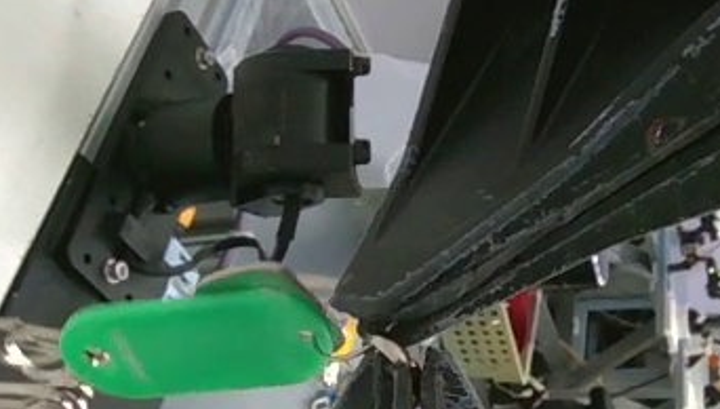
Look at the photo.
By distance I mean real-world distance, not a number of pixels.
distance the spot at [161, 243] to the spot at [253, 36]: 20 cm
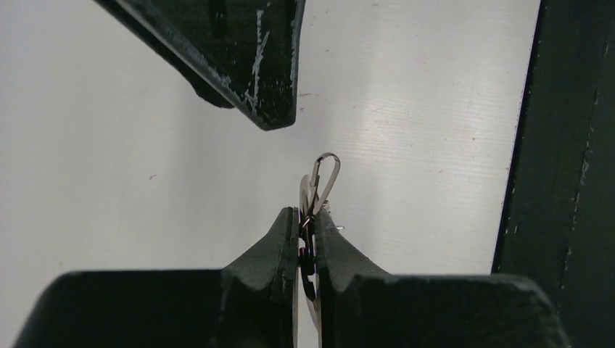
distance the spot at [162, 149] to the spot at [475, 159]: 37 cm
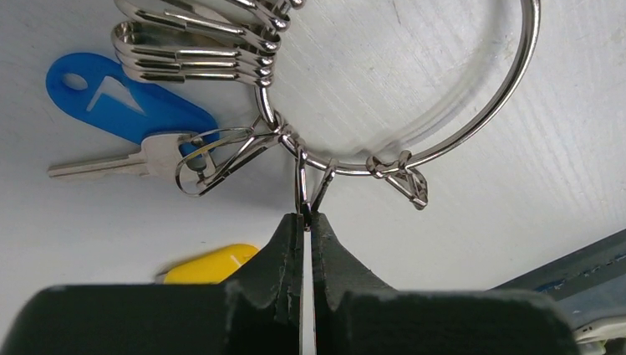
distance the spot at [613, 183] to the spot at [169, 45]: 24 cm
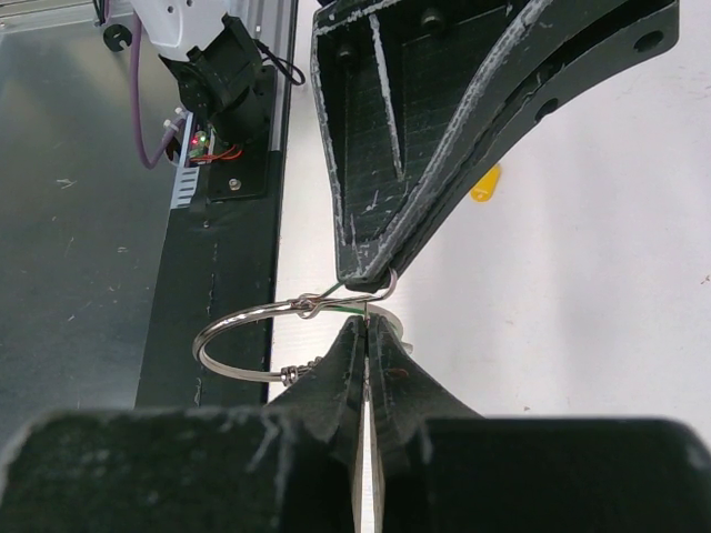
distance the spot at [491, 74] to the spot at [693, 376]: 39 cm
